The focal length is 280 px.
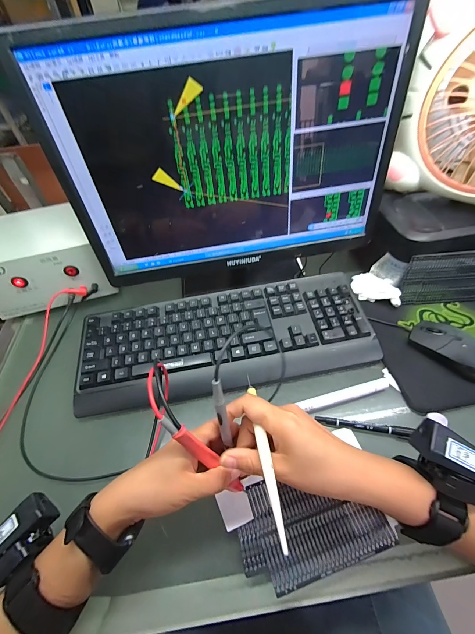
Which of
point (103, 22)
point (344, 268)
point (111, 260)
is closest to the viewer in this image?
point (103, 22)

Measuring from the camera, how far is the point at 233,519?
288 millimetres

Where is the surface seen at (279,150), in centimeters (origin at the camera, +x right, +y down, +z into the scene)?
(5.4, -21.7, 36.0)

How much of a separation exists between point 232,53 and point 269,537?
503 mm

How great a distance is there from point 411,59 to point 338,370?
1.274 ft

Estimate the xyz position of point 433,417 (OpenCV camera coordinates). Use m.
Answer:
(0.246, 0.126, 0.347)

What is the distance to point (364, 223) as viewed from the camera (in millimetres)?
445

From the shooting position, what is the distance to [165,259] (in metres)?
0.438

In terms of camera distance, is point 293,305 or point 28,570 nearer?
point 28,570

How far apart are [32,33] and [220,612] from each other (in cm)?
57.5

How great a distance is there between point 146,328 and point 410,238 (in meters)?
0.420

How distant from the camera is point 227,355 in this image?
15.57 inches

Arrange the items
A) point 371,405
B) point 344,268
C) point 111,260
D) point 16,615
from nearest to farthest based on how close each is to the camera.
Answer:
point 16,615, point 371,405, point 111,260, point 344,268

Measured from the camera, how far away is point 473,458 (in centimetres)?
21.7

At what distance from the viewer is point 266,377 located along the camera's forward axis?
0.396m

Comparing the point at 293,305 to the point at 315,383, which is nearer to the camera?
the point at 315,383

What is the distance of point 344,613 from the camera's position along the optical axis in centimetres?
40.4

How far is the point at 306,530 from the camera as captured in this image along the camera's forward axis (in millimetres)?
280

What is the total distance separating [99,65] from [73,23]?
0.033 meters

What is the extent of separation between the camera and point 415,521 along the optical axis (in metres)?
0.220

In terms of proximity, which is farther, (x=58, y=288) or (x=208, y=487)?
(x=58, y=288)

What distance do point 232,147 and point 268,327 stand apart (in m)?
0.247

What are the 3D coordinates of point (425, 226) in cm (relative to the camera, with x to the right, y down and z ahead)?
(27.9, -13.4, 40.8)
